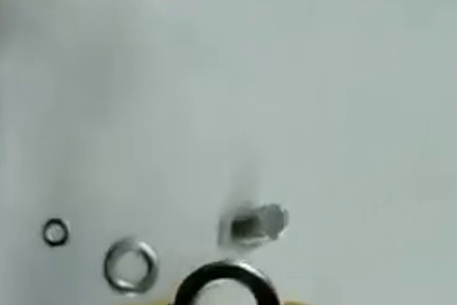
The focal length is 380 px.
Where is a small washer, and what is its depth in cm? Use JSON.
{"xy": [127, 248], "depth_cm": 23.4}
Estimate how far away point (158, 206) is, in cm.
24.7
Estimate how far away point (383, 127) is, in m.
0.297
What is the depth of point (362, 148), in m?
0.287
